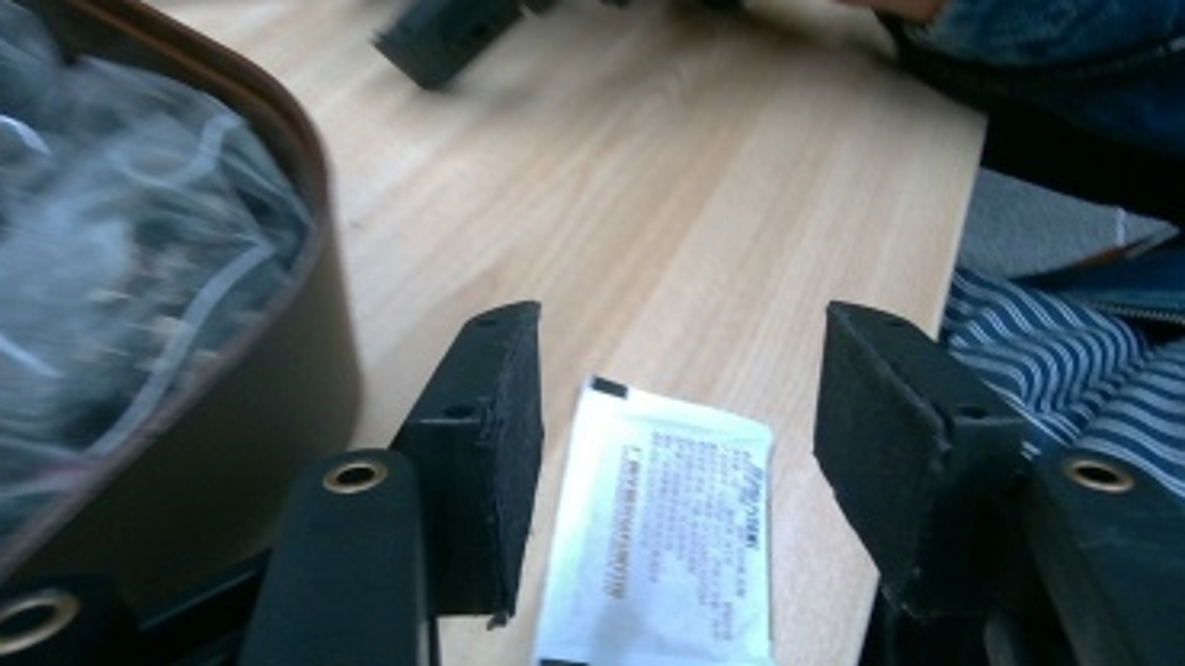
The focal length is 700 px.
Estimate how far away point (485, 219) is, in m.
0.198
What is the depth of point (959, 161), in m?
0.265
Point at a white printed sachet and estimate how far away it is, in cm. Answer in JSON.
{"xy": [661, 549], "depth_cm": 15.7}
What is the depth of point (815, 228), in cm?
22.7
